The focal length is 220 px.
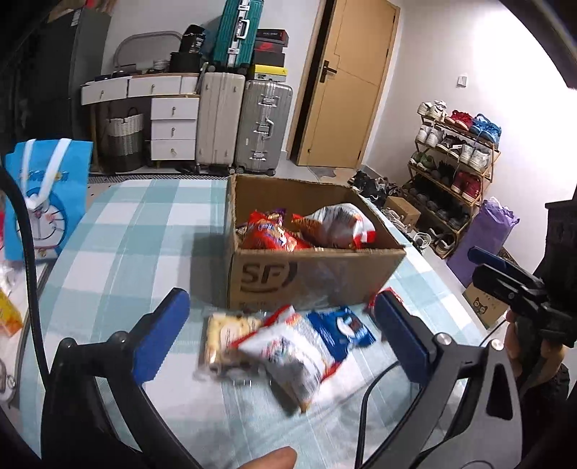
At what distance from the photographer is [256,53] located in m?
1.49

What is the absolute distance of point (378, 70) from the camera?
7.113 feet

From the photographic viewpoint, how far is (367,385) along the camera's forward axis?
0.23m

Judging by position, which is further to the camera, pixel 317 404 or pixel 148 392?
pixel 317 404

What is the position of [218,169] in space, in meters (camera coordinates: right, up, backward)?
(-0.598, 0.559, -2.007)

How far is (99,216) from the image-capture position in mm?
395

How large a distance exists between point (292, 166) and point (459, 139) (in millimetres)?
1919

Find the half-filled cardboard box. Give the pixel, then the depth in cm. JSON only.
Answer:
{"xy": [307, 277], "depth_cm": 28.4}

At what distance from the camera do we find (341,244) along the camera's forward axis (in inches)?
11.68

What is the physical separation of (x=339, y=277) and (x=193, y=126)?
6.327ft

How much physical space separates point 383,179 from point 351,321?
8.127 feet

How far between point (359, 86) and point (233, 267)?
111.98 inches

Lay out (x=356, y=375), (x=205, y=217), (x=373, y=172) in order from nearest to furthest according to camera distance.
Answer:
(x=356, y=375) < (x=205, y=217) < (x=373, y=172)

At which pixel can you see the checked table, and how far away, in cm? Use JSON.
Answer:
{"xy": [126, 234], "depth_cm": 37.7}

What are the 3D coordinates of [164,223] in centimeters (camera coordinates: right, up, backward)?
(-25.3, 1.0, -43.6)

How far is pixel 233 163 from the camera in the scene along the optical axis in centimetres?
204.1

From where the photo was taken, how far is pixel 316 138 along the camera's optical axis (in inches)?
95.82

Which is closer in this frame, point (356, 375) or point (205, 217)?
point (356, 375)

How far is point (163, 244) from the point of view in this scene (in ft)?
1.26
